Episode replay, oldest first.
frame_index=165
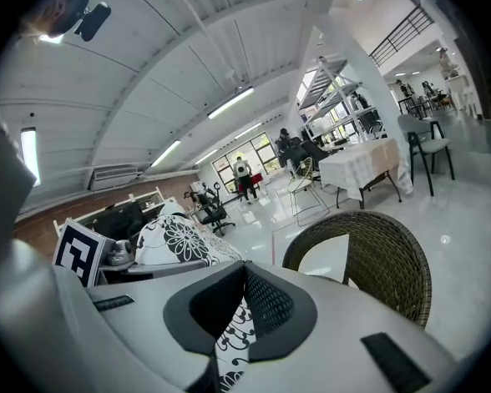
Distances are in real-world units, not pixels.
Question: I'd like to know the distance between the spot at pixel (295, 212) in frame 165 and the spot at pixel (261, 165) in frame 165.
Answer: about 11.2 ft

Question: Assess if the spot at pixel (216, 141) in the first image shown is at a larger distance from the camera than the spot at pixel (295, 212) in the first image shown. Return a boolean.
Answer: true

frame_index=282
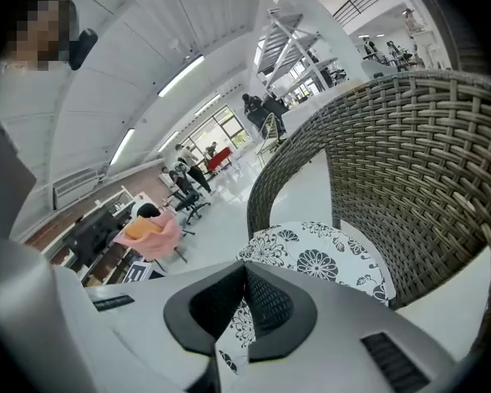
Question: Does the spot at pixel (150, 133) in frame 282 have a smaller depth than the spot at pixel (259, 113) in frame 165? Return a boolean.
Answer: true

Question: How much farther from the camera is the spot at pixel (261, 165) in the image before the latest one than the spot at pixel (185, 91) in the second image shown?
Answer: 7.1 ft

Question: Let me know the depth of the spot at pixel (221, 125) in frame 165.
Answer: about 12.7 ft

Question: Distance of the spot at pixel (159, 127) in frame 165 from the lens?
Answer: about 7.8 ft

